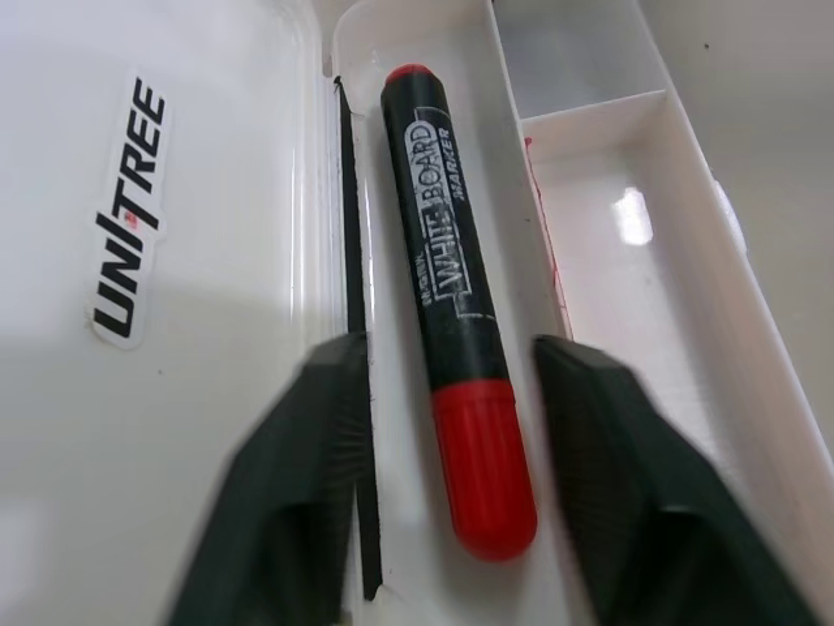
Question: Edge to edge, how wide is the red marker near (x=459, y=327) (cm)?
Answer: I'd say 1.5 centimeters.

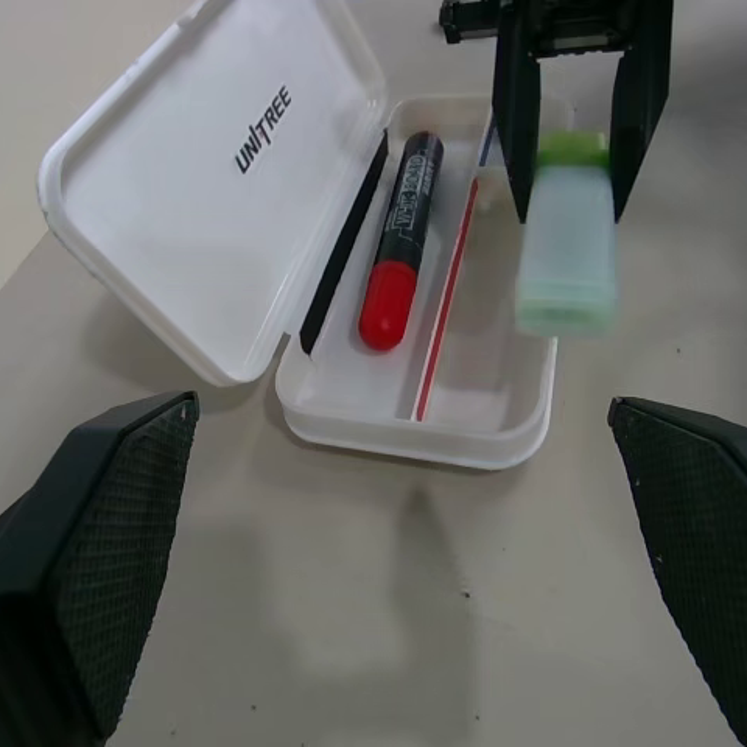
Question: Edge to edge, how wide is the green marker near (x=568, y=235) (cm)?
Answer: I'd say 2.4 centimeters.

